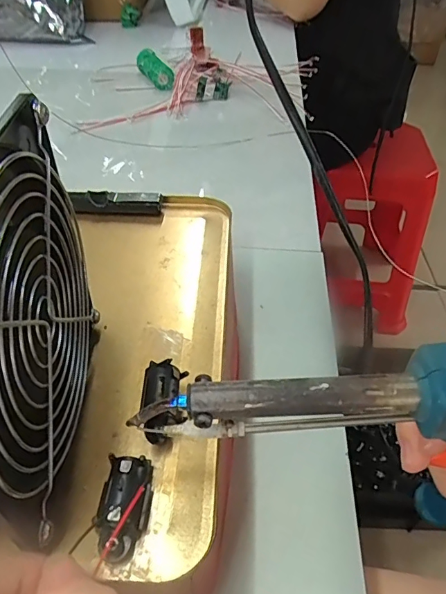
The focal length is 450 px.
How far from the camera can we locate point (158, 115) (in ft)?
1.85

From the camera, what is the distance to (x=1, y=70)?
2.514ft

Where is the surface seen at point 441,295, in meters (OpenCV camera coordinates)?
(0.671, -0.005, 1.392)

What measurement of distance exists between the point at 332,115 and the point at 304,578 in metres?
1.04

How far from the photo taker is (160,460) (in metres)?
0.19

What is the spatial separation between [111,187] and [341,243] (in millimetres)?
1175

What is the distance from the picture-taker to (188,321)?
24.7cm

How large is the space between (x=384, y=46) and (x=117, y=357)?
892 millimetres

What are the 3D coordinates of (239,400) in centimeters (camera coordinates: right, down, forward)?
(0.6, 3.6, 15.7)

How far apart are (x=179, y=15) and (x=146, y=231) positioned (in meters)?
0.69

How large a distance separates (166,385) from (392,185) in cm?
96.8

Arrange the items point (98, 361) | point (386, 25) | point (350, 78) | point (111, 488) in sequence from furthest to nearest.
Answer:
1. point (350, 78)
2. point (386, 25)
3. point (98, 361)
4. point (111, 488)

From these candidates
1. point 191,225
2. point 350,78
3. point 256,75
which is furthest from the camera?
point 350,78

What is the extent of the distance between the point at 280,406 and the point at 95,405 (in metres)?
0.10

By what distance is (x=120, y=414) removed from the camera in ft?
0.68

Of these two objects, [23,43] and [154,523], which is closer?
[154,523]

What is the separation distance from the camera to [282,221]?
0.42 metres

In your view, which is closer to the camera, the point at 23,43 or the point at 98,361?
the point at 98,361

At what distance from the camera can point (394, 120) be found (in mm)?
1037

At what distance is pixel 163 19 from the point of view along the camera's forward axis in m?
0.85

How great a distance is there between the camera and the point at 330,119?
1075 mm

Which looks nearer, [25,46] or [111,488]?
[111,488]

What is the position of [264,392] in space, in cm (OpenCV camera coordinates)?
(1.4, 3.3, 15.8)
